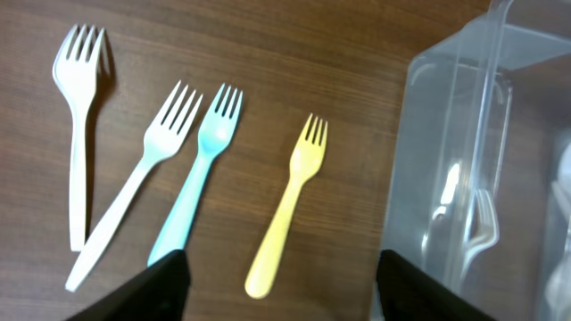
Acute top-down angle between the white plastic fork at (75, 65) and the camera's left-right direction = 84 deg
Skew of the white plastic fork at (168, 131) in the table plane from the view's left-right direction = 58 deg
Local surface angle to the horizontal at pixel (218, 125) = 5 deg
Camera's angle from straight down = 11 deg
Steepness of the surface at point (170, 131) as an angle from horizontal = 5 deg
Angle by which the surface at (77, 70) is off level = 3 deg
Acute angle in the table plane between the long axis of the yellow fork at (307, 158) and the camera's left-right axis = 68 deg
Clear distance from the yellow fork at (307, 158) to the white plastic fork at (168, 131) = 8.3 cm
